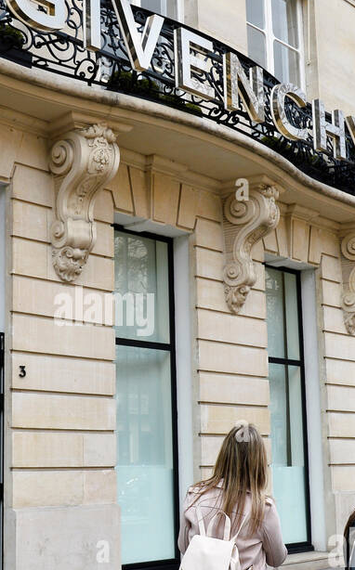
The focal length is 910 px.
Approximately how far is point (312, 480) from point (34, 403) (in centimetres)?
588

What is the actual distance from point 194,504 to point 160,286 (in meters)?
7.50

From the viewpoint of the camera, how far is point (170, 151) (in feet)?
36.1

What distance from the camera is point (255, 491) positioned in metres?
4.23

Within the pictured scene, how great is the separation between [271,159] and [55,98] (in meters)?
3.37

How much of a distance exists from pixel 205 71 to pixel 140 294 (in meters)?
2.79

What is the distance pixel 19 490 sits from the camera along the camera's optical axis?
28.9 ft

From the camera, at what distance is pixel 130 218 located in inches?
430

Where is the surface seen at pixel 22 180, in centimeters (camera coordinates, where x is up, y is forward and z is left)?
(109, 957, 162)

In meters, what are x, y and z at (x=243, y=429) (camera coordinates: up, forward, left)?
(-0.68, 4.27, -0.31)

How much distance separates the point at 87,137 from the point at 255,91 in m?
2.96

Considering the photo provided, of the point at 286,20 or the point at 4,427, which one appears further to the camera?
the point at 286,20

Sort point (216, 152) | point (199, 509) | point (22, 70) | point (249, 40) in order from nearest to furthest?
point (199, 509)
point (22, 70)
point (216, 152)
point (249, 40)

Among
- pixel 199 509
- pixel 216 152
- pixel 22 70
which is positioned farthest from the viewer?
pixel 216 152

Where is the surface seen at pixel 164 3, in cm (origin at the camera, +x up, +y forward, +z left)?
(372, 1246, 20)

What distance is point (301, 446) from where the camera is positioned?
540 inches

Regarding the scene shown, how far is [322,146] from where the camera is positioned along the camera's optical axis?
1332 cm

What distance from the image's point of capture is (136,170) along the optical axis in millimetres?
10927

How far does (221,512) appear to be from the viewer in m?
4.16

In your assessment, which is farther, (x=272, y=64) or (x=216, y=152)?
(x=272, y=64)

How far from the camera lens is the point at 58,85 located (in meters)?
9.16

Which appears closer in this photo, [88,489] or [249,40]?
[88,489]

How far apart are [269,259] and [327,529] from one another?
13.3 feet
